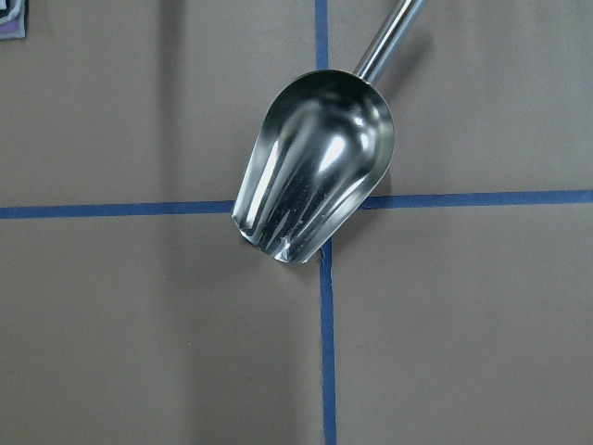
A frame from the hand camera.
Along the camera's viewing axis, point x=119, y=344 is 35 centimeters out.
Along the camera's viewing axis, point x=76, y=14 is 37 centimeters out.
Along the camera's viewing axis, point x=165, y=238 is 36 centimeters out.
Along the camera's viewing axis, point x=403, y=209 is 34 centimeters out.
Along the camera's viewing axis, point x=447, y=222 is 34 centimeters out.
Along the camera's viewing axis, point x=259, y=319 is 34 centimeters out.
